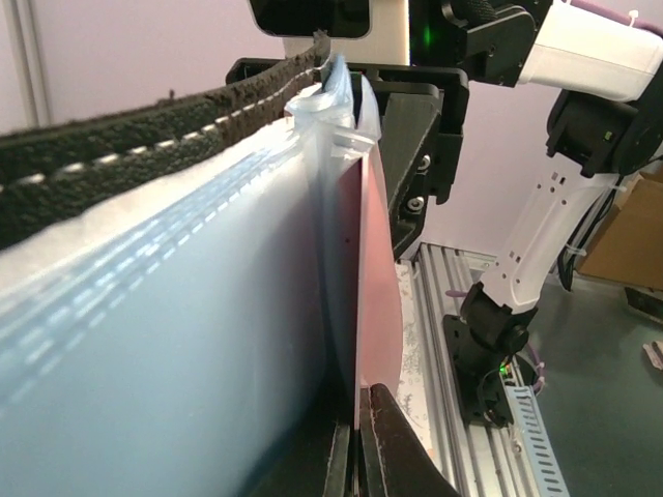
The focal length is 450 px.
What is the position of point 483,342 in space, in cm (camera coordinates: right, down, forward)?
(20.4, 12.6, 59.6)

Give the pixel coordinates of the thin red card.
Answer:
(377, 312)

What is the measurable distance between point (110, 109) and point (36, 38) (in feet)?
0.461

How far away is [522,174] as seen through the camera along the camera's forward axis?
32.24 inches

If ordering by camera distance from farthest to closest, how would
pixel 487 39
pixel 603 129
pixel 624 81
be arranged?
pixel 603 129 → pixel 624 81 → pixel 487 39

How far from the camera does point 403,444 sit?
65 millimetres

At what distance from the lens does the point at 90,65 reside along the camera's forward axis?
29.35 inches

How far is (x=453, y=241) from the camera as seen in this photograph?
0.914 meters

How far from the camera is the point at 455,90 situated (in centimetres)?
18.1

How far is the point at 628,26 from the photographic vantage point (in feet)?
1.066

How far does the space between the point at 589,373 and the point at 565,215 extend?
0.362m

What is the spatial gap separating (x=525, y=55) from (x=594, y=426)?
0.566 metres

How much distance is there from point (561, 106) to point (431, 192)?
29.6 cm

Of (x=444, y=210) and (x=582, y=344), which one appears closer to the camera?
(x=582, y=344)

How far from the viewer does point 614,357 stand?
0.734m

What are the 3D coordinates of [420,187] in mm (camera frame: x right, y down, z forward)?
(37, -25, 187)

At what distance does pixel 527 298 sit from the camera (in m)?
0.541
